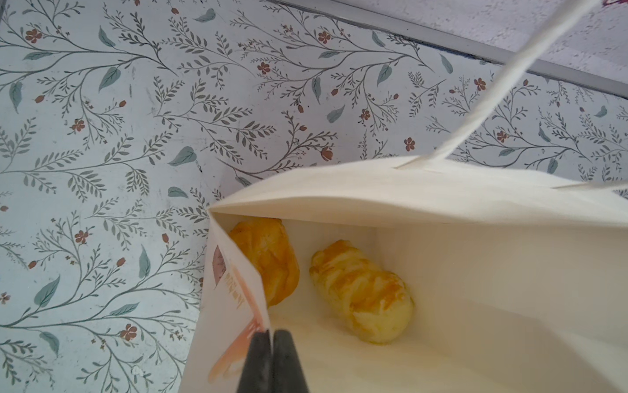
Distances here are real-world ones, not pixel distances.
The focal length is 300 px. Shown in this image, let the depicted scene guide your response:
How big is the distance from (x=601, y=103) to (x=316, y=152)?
0.471 m

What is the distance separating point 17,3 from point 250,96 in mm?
278

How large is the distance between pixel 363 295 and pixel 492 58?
41.6 centimetres

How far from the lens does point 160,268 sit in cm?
30.9

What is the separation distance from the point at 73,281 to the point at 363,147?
36.0 centimetres

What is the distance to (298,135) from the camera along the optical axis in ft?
1.207

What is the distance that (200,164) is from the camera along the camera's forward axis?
32.8 centimetres

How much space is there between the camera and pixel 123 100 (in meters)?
0.306

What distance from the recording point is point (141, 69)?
314mm

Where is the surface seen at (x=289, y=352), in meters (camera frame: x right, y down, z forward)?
(-0.008, 0.040, 0.085)

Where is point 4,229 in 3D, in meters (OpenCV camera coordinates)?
(-0.317, 0.033, 0.263)

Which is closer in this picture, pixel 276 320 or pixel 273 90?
pixel 276 320

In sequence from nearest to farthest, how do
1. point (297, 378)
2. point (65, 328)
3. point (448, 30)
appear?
point (297, 378)
point (65, 328)
point (448, 30)

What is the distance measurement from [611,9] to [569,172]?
0.203 m

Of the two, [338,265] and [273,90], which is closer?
[338,265]

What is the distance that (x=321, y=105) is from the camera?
14.96 inches

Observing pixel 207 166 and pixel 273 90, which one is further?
pixel 273 90

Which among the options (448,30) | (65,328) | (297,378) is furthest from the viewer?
(448,30)

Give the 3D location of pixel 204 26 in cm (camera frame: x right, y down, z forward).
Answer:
(-13.7, -19.6, 34.0)

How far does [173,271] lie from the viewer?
0.313m

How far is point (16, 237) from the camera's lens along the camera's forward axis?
26.7 centimetres

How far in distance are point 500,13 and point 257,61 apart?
34.8 cm

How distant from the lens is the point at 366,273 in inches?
11.03
